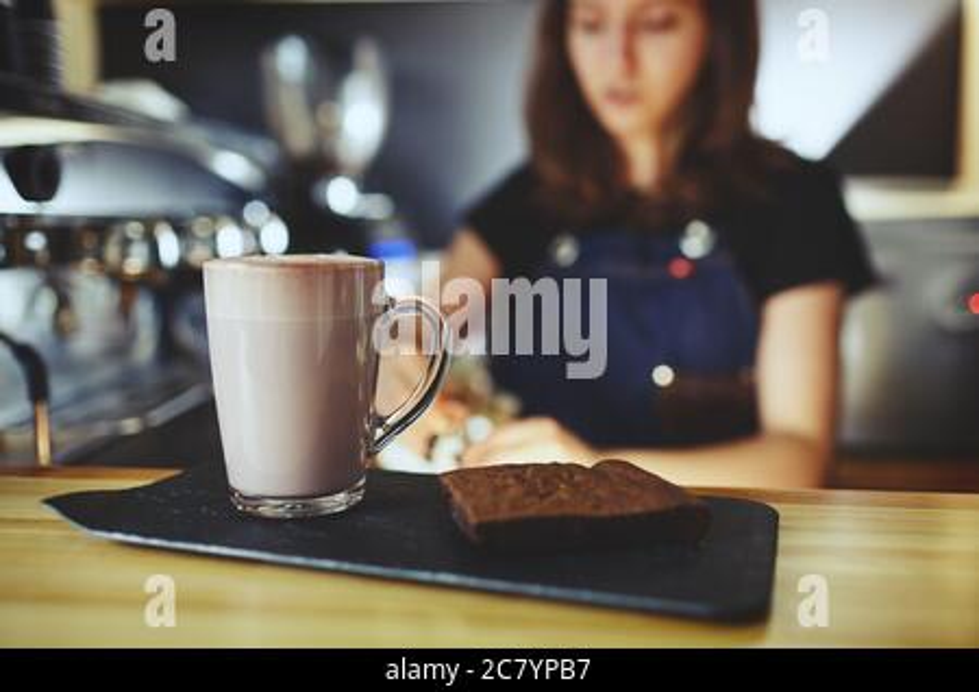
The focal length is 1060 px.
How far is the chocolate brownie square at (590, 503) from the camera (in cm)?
53.2
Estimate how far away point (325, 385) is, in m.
0.57
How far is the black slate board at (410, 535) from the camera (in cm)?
52.9
